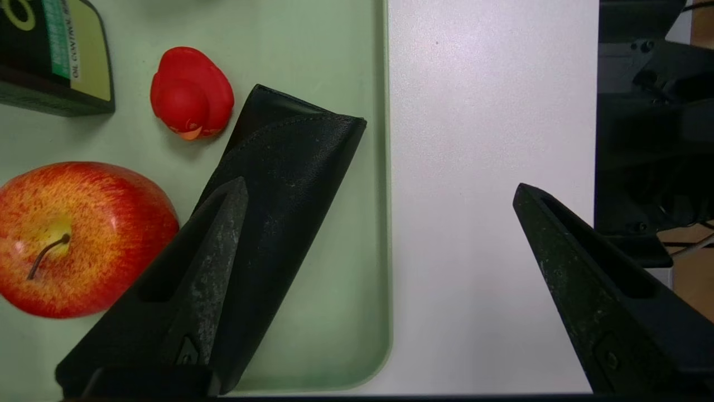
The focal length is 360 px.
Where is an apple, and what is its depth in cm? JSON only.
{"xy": [77, 238], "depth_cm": 16.3}
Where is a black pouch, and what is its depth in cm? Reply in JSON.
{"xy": [290, 185], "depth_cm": 19.1}
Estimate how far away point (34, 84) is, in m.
0.161
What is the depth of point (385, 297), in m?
0.236
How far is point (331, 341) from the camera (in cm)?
23.8
